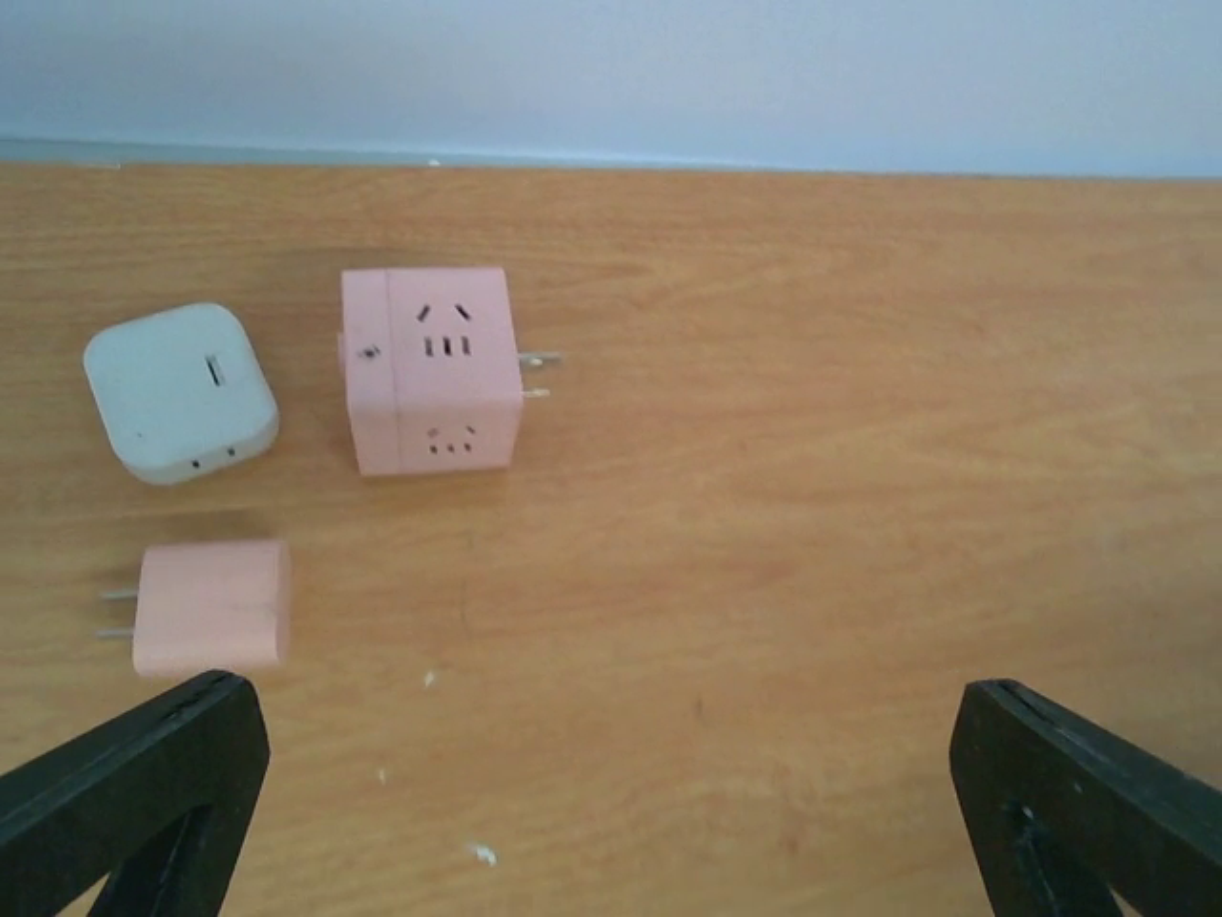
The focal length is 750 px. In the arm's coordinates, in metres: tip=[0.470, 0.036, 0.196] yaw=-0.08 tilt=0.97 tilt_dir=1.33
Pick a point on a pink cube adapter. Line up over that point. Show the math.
Pink cube adapter: pixel (210, 600)
Where the gripper would land: (493, 804)
Offset right in the image ≈ -0.098 m
Offset up in the image ≈ 0.055 m
Image right, in the arm's axes = (cos(yaw), sin(yaw)) = (cos(-0.08), sin(-0.08)) = (0.997, -0.080)
Image up, in the arm's axes = (-sin(yaw), cos(yaw)) = (0.080, 0.997)
Move = offset right × image right + offset up × image up = -0.098 × (0.997, -0.080) + 0.055 × (0.080, 0.997) = (-0.093, 0.063) m
New position = tip + move = (0.470, 0.036) + (-0.093, 0.063) = (0.377, 0.099) m
Length of the move = √((-0.093)² + 0.063²) = 0.112 m
Lined up before the move (within 0.02 m)? 0.112 ≥ 0.02, so no
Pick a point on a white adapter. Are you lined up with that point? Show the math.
White adapter: pixel (184, 400)
Where the gripper would land: (493, 804)
Offset right in the image ≈ -0.128 m
Offset up in the image ≈ 0.132 m
Image right, in the arm's axes = (cos(yaw), sin(yaw)) = (cos(-0.08), sin(-0.08)) = (0.997, -0.080)
Image up, in the arm's axes = (-sin(yaw), cos(yaw)) = (0.080, 0.997)
Move = offset right × image right + offset up × image up = -0.128 × (0.997, -0.080) + 0.132 × (0.080, 0.997) = (-0.117, 0.142) m
New position = tip + move = (0.470, 0.036) + (-0.117, 0.142) = (0.353, 0.178) m
Length of the move = √((-0.117)² + 0.142²) = 0.184 m
Lined up (within 0.02 m)? 0.184 ≥ 0.02, so no
